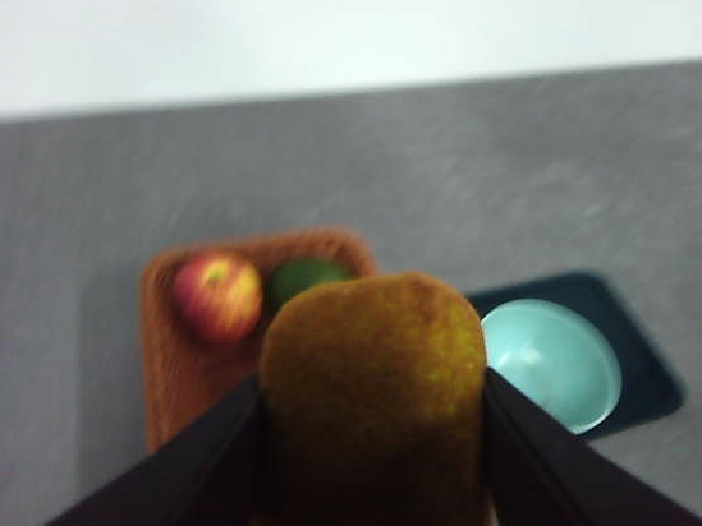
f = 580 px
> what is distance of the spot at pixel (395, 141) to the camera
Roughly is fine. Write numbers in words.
seventy-two centimetres
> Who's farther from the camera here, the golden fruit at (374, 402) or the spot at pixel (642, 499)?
the golden fruit at (374, 402)
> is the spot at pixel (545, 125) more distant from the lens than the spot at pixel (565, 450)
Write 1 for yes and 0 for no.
1
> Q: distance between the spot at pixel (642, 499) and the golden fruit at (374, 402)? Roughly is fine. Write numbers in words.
four centimetres
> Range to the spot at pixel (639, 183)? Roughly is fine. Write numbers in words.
seventy-two centimetres
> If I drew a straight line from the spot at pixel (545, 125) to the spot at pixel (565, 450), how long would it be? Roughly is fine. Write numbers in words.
seventy-six centimetres
